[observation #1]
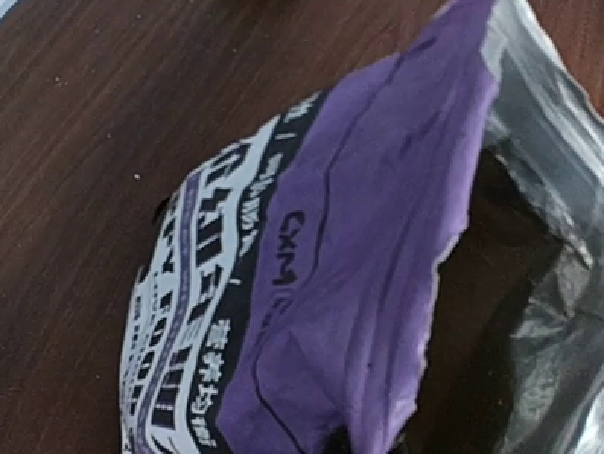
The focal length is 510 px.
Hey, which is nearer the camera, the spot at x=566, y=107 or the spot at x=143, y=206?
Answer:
spot at x=566, y=107
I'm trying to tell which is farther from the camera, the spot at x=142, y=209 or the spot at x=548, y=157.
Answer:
spot at x=142, y=209
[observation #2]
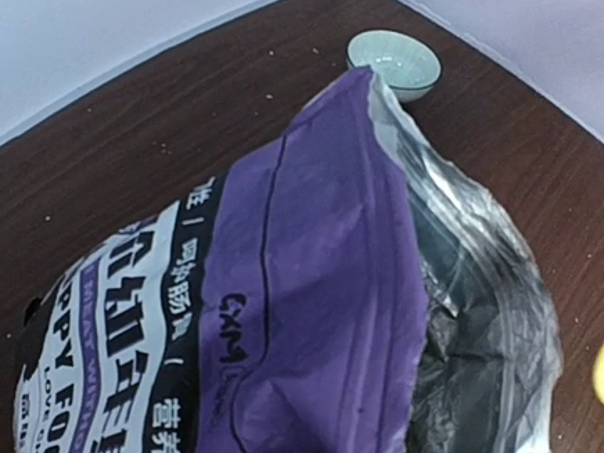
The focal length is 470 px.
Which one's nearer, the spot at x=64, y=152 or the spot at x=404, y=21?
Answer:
spot at x=64, y=152
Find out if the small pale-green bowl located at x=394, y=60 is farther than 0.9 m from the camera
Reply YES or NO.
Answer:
NO.
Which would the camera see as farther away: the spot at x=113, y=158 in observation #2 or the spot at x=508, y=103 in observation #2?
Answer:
spot at x=508, y=103 in observation #2
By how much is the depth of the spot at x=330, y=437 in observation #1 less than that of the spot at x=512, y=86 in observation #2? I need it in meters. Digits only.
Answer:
0.512
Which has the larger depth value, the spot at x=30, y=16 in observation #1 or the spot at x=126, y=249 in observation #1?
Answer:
spot at x=30, y=16 in observation #1
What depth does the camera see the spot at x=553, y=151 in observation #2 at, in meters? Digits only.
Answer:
0.539
